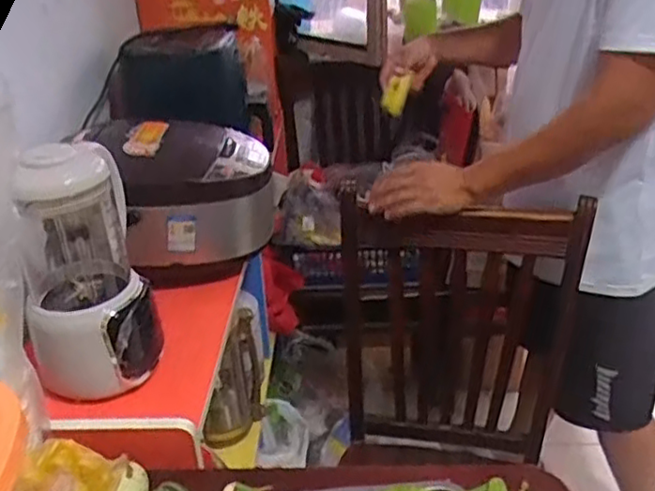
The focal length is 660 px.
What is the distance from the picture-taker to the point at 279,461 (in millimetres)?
1312

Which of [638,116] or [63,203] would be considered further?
[638,116]

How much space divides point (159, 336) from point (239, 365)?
0.356m

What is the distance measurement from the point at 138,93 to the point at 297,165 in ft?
1.840

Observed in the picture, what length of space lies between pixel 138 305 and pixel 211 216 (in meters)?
0.213

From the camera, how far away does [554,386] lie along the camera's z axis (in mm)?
1254

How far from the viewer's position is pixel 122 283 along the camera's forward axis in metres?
0.893

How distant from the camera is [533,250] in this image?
1.035m

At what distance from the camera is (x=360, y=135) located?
72.28 inches

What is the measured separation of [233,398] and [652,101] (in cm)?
85.8

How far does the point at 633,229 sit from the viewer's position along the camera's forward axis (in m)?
1.016

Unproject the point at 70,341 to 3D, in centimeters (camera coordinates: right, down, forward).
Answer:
(-32.5, 12.2, 83.8)

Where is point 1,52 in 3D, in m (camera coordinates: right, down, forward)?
(-0.566, -0.336, 1.149)

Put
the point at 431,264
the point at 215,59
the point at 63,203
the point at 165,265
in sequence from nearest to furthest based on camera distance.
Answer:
the point at 63,203
the point at 165,265
the point at 215,59
the point at 431,264

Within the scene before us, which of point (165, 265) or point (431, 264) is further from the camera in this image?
point (431, 264)

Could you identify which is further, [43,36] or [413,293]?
[413,293]

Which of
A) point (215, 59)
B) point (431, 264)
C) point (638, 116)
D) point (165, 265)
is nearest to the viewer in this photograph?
point (638, 116)

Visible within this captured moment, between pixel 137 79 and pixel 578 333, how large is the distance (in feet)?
3.340

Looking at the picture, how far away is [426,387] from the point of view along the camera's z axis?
1755mm

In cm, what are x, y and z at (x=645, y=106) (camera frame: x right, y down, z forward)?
(42.0, -18.4, 87.5)

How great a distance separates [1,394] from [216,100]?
2.970 feet

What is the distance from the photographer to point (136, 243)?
1020 millimetres

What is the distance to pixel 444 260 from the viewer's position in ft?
4.722
